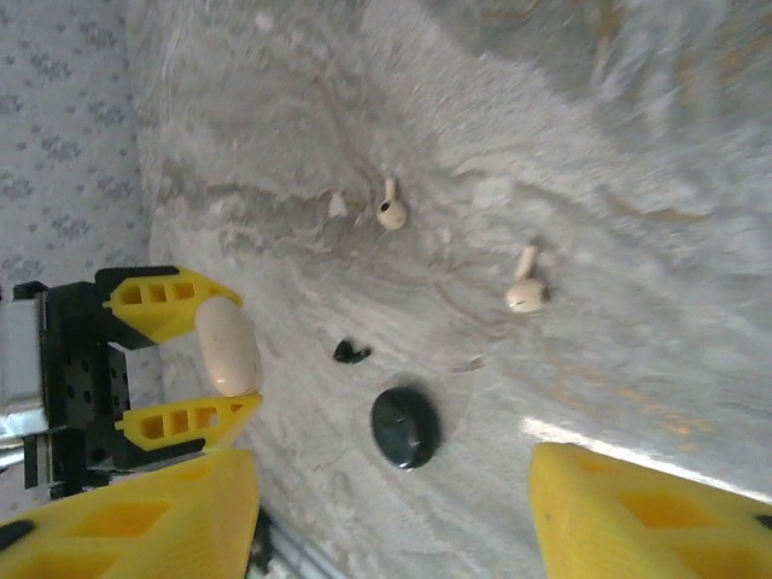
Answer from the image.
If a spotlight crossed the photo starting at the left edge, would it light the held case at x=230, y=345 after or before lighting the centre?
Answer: before
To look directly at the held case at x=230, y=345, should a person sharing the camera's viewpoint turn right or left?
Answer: left
